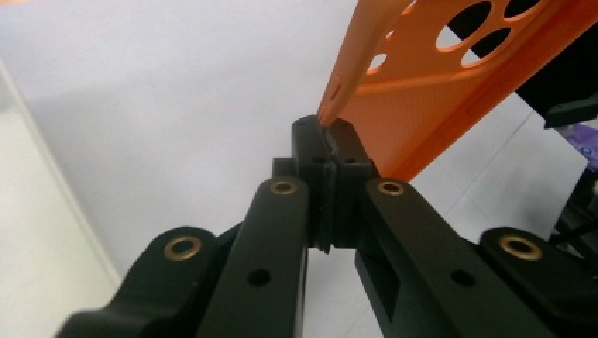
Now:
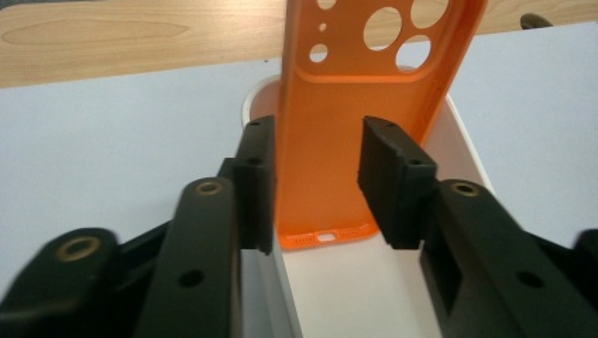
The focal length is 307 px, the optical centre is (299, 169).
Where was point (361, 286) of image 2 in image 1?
[28, 211]
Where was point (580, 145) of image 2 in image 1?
[269, 54]
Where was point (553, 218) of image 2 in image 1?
[242, 113]
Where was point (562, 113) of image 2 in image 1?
[252, 32]
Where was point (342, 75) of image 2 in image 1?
moved
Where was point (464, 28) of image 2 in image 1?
moved
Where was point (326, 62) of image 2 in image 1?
moved
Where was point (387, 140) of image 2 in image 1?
on the gripper
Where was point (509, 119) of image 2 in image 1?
[201, 43]
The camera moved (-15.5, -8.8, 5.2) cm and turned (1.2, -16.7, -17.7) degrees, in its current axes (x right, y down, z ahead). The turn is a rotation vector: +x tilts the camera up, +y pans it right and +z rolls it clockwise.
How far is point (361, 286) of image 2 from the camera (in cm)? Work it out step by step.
Match in image 1: (28, 211)
Lens distortion: small
With the camera's turn undone = (28, 211) rotated by (-1.2, 16.7, 17.7) degrees = (156, 152)
Disparity in x = 156 − 361 = -205 px
Pixels from centre = 156 − 299 = -143 px
Depth = (focal length × move right − pixels from centre × move ahead) ÷ disparity = (307 × (-15.5) − (-143) × 5.2) ÷ (-205) = (-4758.5 − (-743.6)) ÷ (-205) = -4014.9 ÷ (-205) = 19.6 cm
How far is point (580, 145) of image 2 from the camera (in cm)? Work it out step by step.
Match in image 1: (269, 54)
Lens distortion: small
With the camera's turn undone = (269, 54) rotated by (-1.2, 16.7, 17.7) degrees = (395, 68)
Disparity in x = 395 − 580 = -185 px
Pixels from centre = 395 − 299 = 96 px
Depth = (focal length × move right − pixels from centre × move ahead) ÷ disparity = (307 × (-15.5) − 96 × 5.2) ÷ (-185) = (-4758.5 − 499.2) ÷ (-185) = -5257.7 ÷ (-185) = 28.4 cm
